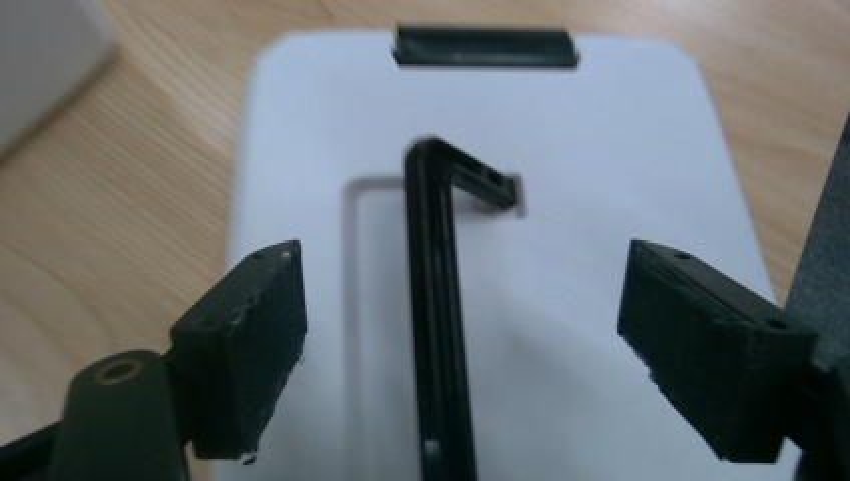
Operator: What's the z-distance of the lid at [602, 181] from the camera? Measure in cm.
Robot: 17.7 cm or so.
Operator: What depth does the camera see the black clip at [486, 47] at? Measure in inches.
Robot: Estimated at 7.3 in.
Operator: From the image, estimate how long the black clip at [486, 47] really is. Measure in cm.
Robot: Roughly 7.9 cm.
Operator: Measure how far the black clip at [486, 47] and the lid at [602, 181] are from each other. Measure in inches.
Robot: About 2.9 in.
